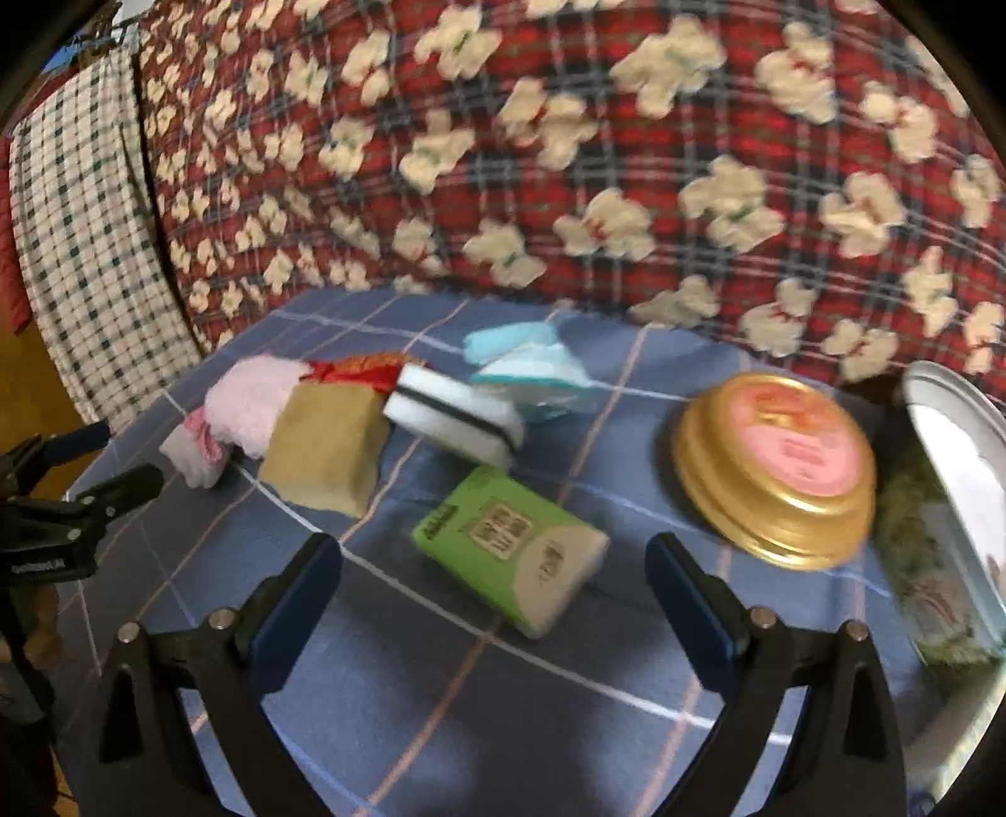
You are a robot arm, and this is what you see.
distance from camera to the pink lid near (x=779, y=472): 0.127 meters
dist the light blue cloth near (x=528, y=365) to the pink lid near (x=779, y=472): 0.119 meters
the green tissue pack near (x=509, y=547) width: 0.049 meters
